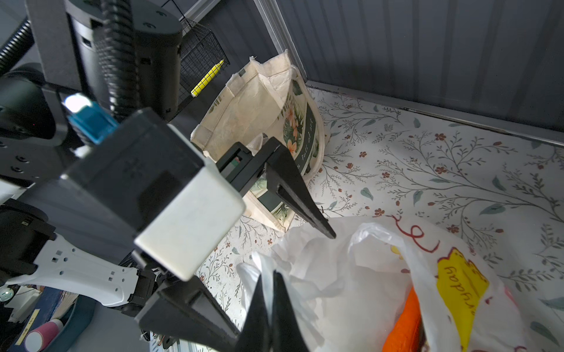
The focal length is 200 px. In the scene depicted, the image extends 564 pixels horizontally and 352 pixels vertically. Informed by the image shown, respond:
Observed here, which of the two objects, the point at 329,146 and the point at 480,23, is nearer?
the point at 480,23

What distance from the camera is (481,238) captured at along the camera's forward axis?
29.6 centimetres

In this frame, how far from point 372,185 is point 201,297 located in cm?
38.3

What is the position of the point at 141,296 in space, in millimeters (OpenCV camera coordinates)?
(-286, 258, 434)

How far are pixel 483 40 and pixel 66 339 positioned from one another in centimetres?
123.6

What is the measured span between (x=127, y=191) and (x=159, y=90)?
101 mm

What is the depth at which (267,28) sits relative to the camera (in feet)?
2.197

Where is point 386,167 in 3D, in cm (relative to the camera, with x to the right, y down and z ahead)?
(24.8, -0.9, 42.8)

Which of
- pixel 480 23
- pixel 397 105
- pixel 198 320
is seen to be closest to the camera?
pixel 198 320

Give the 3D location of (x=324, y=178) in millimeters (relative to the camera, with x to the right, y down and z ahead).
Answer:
(130, 17, 494)

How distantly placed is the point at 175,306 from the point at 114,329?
2.353ft

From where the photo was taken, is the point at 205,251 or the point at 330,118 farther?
the point at 330,118

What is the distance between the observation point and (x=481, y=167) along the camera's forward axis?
13.44 inches

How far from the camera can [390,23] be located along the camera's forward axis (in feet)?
1.346

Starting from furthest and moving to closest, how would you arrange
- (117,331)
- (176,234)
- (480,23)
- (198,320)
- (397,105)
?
(117,331)
(397,105)
(480,23)
(198,320)
(176,234)

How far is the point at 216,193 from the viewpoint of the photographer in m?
0.068

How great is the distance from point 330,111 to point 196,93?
388mm

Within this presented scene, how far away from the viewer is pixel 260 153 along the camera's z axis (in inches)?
5.84

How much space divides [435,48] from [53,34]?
535 millimetres

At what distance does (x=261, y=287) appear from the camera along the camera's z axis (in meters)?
0.085

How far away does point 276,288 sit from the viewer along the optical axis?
82 millimetres

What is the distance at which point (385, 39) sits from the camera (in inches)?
17.39

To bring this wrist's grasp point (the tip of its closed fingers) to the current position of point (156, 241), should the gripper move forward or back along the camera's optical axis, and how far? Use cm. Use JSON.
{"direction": "back", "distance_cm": 3.3}

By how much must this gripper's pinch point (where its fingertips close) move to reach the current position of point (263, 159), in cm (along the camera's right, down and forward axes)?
(-0.5, -5.9, 5.3)

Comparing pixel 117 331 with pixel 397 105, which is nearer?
pixel 397 105

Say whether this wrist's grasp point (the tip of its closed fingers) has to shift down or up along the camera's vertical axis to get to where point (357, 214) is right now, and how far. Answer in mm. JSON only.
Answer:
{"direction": "down", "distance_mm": 33}

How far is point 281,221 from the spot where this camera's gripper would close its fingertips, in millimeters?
384
